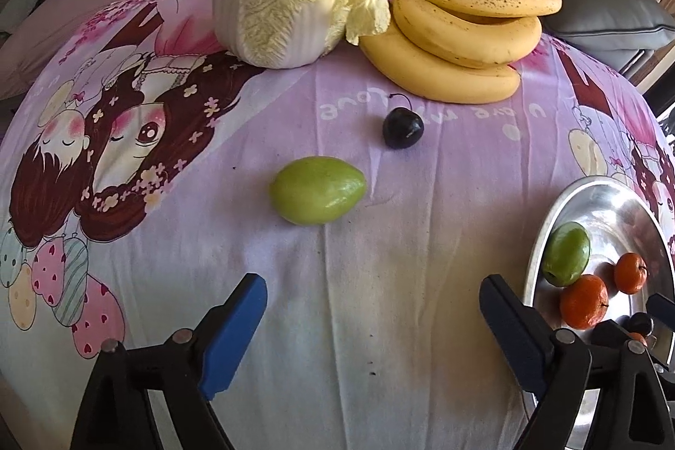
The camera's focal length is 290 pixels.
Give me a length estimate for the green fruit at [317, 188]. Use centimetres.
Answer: Roughly 5.4 cm.
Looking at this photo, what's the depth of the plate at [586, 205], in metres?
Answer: Roughly 0.191 m.
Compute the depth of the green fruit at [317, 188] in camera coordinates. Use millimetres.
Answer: Roughly 147 mm.
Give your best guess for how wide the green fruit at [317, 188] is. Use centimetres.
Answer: Roughly 3.7 cm.
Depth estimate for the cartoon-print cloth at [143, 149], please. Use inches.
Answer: Roughly 6.7 in.
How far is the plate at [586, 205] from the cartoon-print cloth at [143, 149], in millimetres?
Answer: Roughly 364 mm.
